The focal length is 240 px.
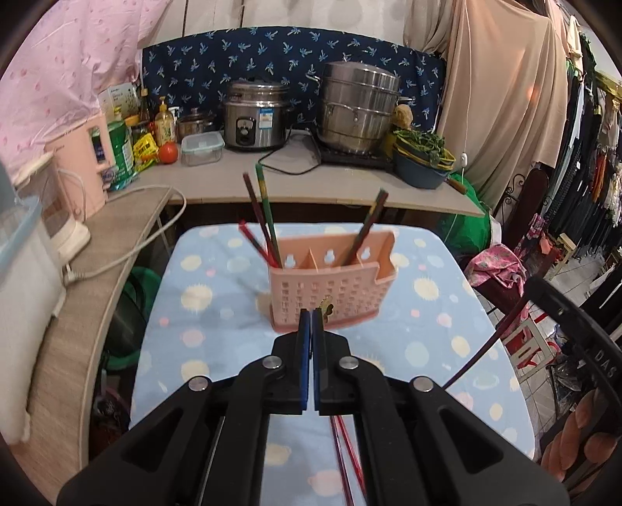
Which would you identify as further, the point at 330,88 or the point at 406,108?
the point at 406,108

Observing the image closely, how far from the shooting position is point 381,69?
587 millimetres

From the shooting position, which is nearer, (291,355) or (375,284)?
(291,355)

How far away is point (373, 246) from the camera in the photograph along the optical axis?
1.190 feet

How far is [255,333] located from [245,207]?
0.406 meters

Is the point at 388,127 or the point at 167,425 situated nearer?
the point at 167,425

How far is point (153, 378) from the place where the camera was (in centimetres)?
26.9

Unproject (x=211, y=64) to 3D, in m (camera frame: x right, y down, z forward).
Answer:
(-0.436, -0.824, 0.732)

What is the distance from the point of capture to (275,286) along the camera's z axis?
0.291 m

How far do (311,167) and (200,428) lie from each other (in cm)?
78.2

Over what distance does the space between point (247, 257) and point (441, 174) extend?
0.682 m

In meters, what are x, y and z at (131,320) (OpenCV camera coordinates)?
(-0.484, 0.182, 0.490)

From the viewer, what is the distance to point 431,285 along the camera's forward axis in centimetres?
46.9

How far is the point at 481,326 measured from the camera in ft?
1.290

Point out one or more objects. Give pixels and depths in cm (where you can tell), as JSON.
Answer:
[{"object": "pink perforated utensil holder", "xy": [330, 292], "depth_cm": 31.1}, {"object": "pink appliance", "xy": [82, 171]}, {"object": "rice cooker", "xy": [255, 116], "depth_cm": 70.0}, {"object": "counter", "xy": [311, 182], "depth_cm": 67.8}, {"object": "steel steamer pot", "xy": [357, 108], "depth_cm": 64.6}]

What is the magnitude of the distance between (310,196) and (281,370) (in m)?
0.571

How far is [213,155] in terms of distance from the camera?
0.700 m

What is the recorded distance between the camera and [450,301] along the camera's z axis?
0.440 meters
